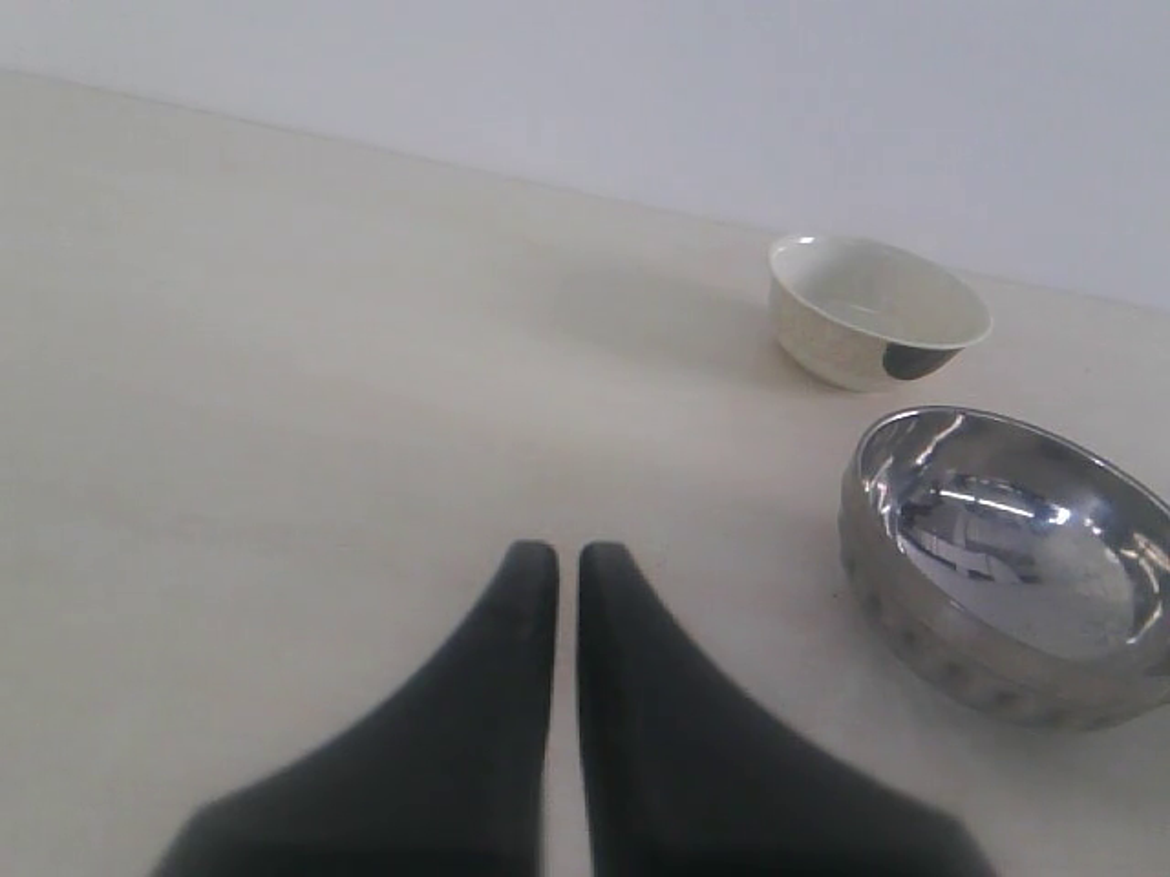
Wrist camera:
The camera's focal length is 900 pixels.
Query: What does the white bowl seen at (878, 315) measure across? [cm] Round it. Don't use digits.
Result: twelve centimetres
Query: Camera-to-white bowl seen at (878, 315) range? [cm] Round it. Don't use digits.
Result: fifty-four centimetres
